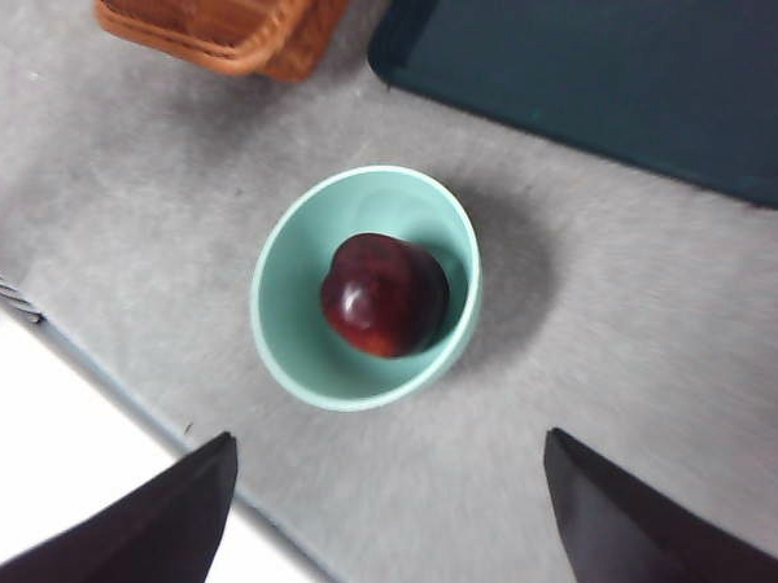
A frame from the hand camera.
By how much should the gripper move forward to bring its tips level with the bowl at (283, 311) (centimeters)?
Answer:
19.0 cm along the approach axis.
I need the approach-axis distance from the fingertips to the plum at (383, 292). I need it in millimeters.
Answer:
144 mm along the approach axis.
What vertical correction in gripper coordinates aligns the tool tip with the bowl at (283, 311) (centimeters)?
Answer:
You'd move 4.3 cm down.
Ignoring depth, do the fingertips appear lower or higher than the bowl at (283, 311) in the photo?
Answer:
In the photo, the fingertips appear lower than the bowl at (283, 311).
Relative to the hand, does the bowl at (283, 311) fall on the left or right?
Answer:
Hmm, left.
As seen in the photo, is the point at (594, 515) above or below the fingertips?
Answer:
In the photo, the point at (594, 515) is below the fingertips.
